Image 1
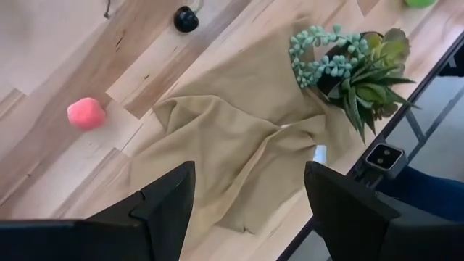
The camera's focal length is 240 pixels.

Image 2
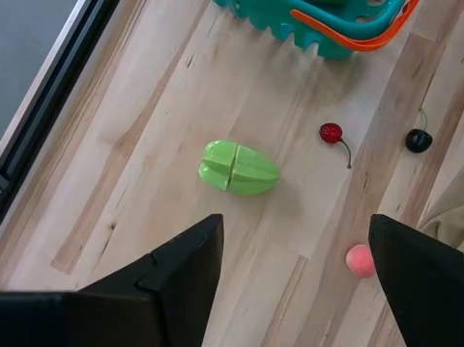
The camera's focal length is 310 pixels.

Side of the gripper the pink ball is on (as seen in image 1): left
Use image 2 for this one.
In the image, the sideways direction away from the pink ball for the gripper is left.
